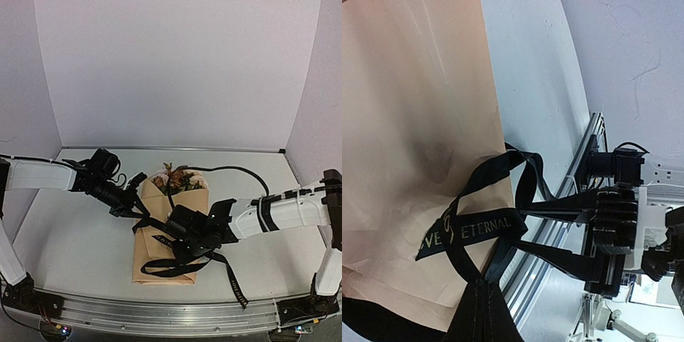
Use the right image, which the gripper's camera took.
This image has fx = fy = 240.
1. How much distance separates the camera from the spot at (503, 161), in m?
approx. 0.247 m
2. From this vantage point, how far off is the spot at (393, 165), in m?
approx. 0.137 m
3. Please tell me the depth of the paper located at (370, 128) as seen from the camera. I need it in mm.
approx. 118 mm
